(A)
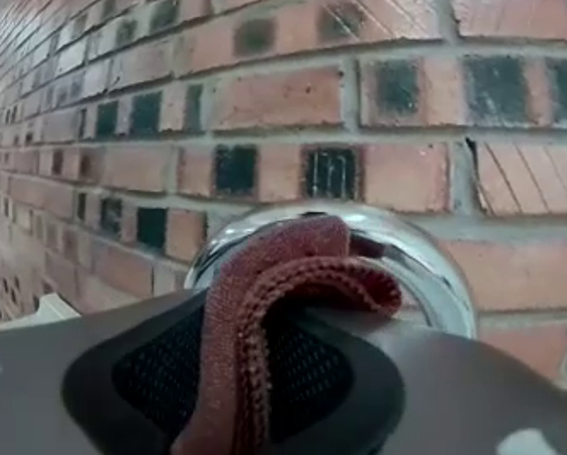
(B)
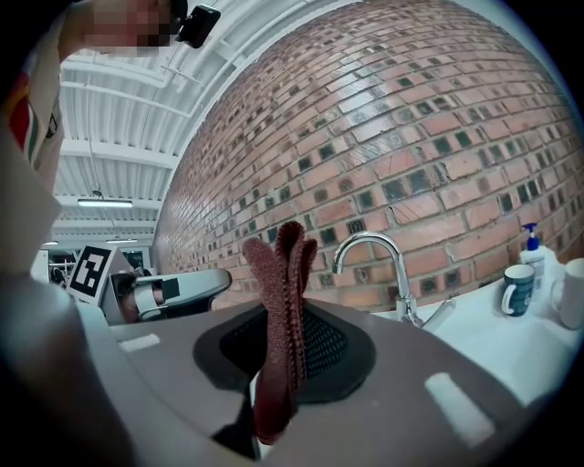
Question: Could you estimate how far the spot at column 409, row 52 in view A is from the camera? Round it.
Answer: 15 centimetres.

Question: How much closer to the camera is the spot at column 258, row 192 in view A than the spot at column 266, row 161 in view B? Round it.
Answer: 30 centimetres.

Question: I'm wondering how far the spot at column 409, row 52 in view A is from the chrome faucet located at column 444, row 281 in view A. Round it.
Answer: 15 centimetres.

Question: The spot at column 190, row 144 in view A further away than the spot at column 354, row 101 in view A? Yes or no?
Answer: Yes.

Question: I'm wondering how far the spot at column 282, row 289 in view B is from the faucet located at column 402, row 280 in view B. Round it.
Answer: 27 centimetres.

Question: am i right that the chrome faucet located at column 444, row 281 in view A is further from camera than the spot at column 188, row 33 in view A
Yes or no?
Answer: No.

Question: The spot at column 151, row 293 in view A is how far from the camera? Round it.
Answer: 27 centimetres.

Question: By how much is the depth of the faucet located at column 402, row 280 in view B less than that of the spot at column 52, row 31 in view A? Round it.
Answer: 8 centimetres.

